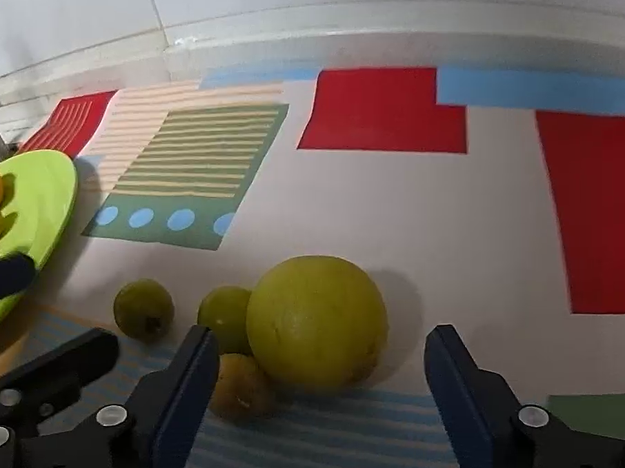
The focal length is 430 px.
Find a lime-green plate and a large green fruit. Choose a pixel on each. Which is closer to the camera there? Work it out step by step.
Lime-green plate: at (41, 180), depth ≈ 28.1 cm
Large green fruit: at (316, 317), depth ≈ 13.0 cm
Depths: 13.0 < 28.1
Closer to the camera: large green fruit
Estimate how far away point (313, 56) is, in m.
0.31
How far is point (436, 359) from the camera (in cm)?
10.8
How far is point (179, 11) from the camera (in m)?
0.32
